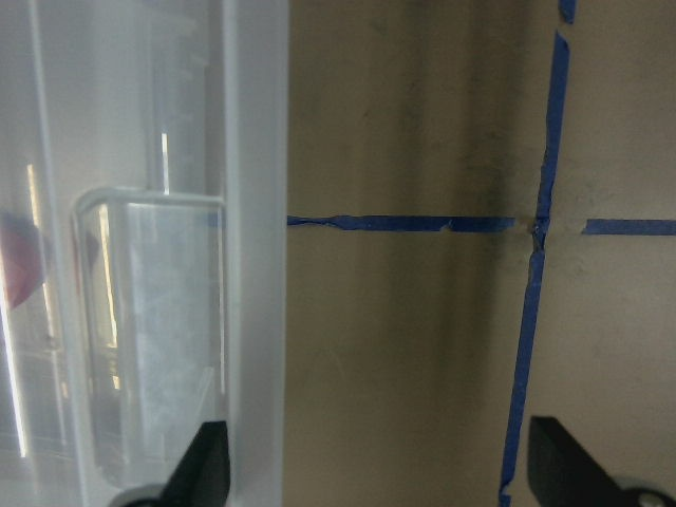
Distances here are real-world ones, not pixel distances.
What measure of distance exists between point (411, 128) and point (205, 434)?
0.219 m

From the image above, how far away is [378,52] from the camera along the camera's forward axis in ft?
0.935

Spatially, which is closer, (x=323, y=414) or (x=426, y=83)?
(x=426, y=83)

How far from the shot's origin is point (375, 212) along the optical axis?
0.309 meters

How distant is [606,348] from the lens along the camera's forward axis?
1.093 feet

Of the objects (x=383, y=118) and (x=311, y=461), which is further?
(x=311, y=461)

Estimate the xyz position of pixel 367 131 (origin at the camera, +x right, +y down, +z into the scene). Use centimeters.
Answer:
(1.4, -7.2, 29.6)

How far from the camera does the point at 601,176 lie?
30.4 centimetres

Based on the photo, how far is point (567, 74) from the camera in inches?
11.36

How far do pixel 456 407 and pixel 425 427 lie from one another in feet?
0.088

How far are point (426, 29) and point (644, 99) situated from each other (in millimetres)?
139

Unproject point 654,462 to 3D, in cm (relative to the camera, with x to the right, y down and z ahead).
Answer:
(22.8, 15.6, 35.7)

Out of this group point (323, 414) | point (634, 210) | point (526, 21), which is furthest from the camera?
point (323, 414)

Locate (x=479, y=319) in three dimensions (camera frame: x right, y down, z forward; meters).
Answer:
(0.090, 0.046, 0.327)

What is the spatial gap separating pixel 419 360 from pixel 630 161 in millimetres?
184

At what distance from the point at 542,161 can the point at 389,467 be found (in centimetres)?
23.8

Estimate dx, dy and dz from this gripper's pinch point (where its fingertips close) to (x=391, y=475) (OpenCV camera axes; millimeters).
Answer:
(24, 105, 198)

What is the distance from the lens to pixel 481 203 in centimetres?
30.8

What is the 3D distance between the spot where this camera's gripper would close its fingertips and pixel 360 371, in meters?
0.178

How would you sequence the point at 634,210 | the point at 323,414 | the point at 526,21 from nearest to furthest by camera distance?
the point at 526,21, the point at 634,210, the point at 323,414

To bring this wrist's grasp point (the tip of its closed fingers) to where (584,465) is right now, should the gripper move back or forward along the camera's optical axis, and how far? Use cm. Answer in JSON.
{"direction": "back", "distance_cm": 4.4}

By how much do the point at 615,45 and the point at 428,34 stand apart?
0.110 meters

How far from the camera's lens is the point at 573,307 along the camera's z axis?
1.068 feet

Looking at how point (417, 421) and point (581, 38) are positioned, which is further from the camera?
point (417, 421)

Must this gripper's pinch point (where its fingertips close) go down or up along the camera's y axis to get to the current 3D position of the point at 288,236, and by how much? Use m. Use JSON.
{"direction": "up", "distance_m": 0.069}

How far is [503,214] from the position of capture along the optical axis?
0.309 meters

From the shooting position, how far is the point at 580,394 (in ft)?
1.122
